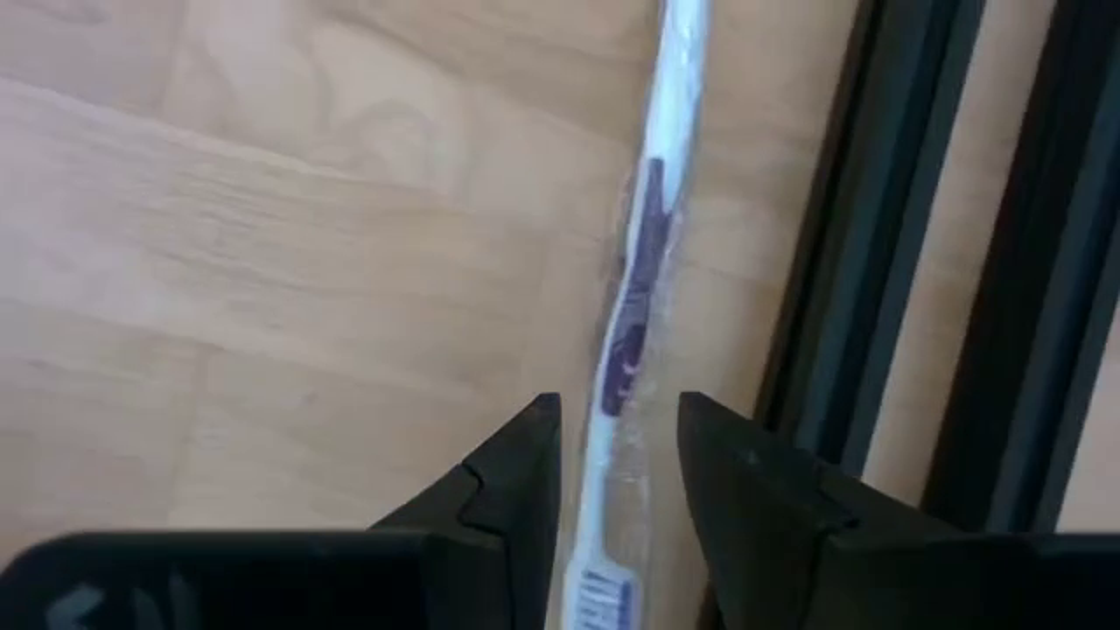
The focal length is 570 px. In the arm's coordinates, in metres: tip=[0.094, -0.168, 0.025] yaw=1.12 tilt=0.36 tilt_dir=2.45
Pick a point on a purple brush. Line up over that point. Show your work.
Purple brush: pixel (634, 263)
Going straight down, the gripper lands at: (596, 391)
Offset right in the image ~ 0.009 m
Offset up in the image ~ 0.031 m
Image right, in the arm's axes = (cos(yaw), sin(yaw)) = (cos(1.12), sin(1.12)) = (0.436, 0.900)
Image up, in the arm's axes = (-sin(yaw), cos(yaw)) = (-0.900, 0.436)
Move = offset right * image right + offset up * image up = 0.009 * (0.436, 0.900) + 0.031 * (-0.900, 0.436) = (-0.024, 0.022) m
New position = tip + move = (0.094, -0.168) + (-0.024, 0.022) = (0.070, -0.146) m
Length of the move = sqrt((-0.024)**2 + 0.022**2) = 0.033 m
Already lined up (within 0.02 m)? 0.033 >= 0.02, so no
